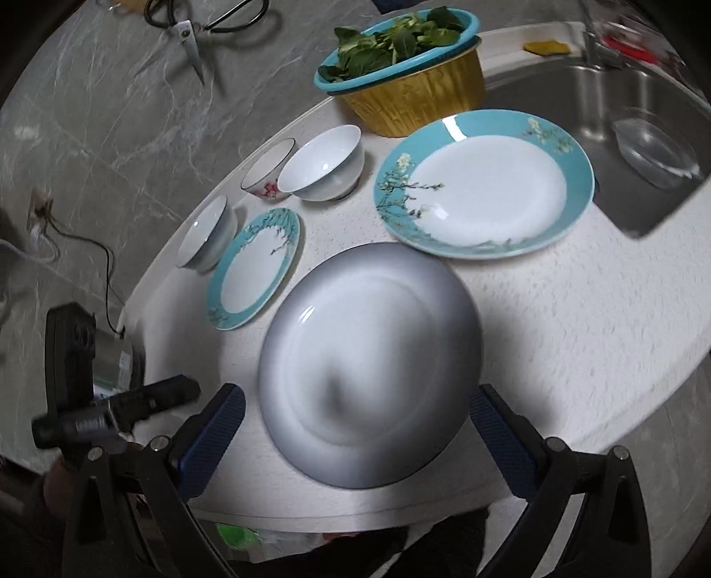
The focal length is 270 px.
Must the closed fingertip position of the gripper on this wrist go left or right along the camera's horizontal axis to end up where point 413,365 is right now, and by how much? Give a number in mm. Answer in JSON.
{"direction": "right", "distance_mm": 39}

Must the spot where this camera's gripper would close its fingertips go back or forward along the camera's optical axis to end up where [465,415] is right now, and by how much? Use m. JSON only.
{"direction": "forward", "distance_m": 0.026}

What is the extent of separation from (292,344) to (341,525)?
171 mm

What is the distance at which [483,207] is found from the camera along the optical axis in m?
0.211

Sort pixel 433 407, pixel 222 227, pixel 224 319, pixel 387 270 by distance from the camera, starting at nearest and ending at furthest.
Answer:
pixel 433 407 → pixel 387 270 → pixel 224 319 → pixel 222 227

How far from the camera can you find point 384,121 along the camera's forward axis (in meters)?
0.298

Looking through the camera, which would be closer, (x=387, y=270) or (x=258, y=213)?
(x=387, y=270)

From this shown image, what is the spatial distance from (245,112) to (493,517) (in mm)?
619

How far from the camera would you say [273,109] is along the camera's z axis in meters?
0.379

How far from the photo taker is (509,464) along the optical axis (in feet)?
0.220

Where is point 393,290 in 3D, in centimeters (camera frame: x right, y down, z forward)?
(3.0, -1.3, 22.2)

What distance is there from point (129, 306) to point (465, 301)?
2.935ft

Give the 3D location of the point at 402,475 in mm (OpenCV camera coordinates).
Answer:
(30, 114, 155)

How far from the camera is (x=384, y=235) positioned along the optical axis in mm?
255

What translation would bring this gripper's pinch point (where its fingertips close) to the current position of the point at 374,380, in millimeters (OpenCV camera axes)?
(12, 19, 70)

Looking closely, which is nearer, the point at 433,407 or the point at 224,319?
the point at 433,407

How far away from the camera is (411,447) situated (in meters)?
0.162

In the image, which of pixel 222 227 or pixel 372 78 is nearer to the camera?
pixel 372 78

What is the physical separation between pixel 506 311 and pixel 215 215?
0.483 metres

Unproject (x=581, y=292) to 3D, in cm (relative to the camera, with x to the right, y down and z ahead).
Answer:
(16.1, -1.0, 14.4)

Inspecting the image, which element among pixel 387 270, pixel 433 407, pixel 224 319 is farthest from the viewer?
pixel 224 319

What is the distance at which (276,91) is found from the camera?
351 millimetres

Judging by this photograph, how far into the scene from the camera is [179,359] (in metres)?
0.366

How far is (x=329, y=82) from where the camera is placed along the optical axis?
28.1 cm

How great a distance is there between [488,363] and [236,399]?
0.499 ft

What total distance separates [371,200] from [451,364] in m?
0.199

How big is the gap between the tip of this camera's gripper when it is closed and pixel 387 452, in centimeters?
7.8
